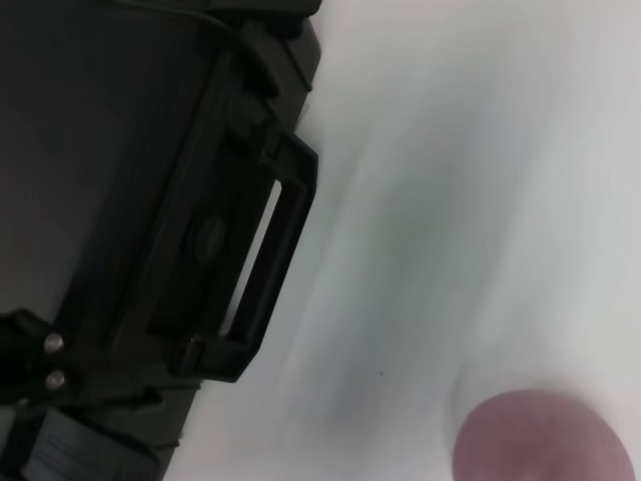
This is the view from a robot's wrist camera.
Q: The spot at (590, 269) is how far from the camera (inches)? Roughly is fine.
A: 11 inches.
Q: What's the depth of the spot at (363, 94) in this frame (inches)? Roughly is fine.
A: 13 inches.
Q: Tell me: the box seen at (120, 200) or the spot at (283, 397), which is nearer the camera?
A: The box seen at (120, 200).
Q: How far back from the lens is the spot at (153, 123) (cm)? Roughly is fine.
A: 22 centimeters.
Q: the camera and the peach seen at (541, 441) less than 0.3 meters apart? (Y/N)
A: Y.
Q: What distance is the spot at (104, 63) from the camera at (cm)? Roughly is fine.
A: 22 centimeters.
